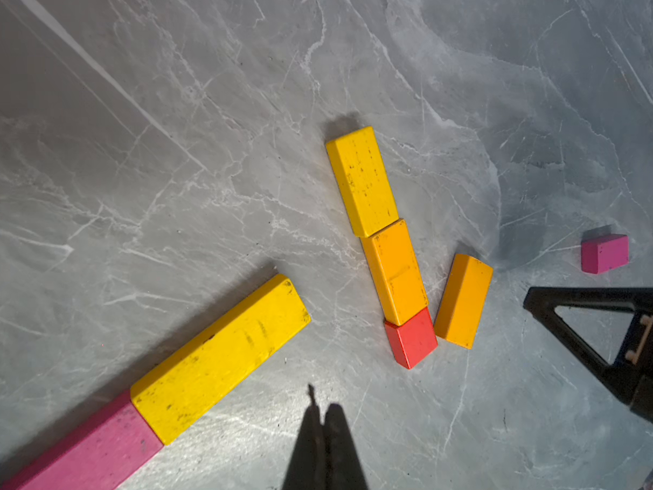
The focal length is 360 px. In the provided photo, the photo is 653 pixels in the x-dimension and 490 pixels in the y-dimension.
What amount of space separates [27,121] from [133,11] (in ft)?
0.219

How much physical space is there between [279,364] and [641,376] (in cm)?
20.6

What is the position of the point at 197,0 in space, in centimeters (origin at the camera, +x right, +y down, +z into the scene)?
(-6.7, -11.8, 18.0)

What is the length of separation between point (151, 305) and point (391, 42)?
0.696 ft

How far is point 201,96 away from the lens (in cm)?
18.5

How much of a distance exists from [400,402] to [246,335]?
0.445 ft

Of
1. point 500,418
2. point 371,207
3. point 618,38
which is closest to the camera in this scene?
point 371,207

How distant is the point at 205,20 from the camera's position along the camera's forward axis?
182 millimetres

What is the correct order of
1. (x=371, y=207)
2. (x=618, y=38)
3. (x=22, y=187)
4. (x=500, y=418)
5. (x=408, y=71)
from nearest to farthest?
1. (x=22, y=187)
2. (x=371, y=207)
3. (x=408, y=71)
4. (x=500, y=418)
5. (x=618, y=38)

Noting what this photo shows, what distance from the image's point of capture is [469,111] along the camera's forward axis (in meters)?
0.278

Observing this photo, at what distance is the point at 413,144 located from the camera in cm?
25.4

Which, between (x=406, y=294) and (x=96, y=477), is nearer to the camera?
(x=96, y=477)

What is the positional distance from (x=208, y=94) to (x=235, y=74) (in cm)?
1.9

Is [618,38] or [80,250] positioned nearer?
[80,250]

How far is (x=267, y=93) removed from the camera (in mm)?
201

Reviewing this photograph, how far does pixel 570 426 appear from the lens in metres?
0.379

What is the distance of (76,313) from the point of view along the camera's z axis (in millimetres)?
169

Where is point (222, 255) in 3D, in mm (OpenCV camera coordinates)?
(-57, 5, 198)

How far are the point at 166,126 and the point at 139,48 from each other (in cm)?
3.6

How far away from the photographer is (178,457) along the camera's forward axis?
198 mm

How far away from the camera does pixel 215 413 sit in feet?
0.671

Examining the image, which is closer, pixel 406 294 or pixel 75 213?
pixel 75 213

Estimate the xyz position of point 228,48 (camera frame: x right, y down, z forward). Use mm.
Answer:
(-53, -99, 189)
